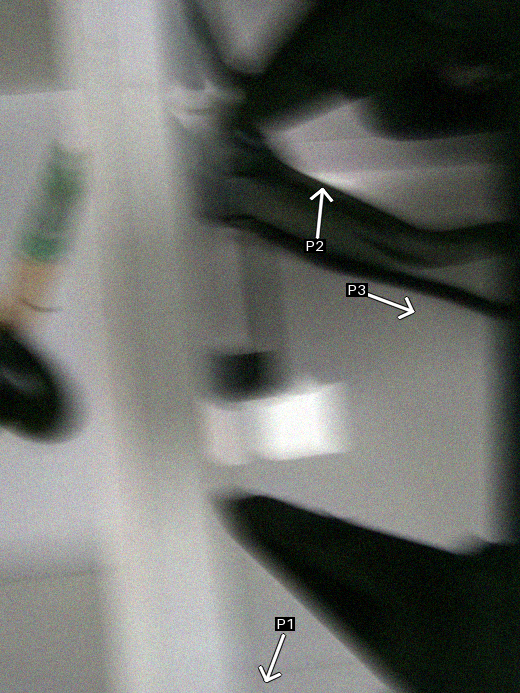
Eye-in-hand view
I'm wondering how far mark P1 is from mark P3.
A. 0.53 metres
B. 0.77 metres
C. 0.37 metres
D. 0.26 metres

A

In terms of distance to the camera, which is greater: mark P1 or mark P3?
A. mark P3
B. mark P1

A

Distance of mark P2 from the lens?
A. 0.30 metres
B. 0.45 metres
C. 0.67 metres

B

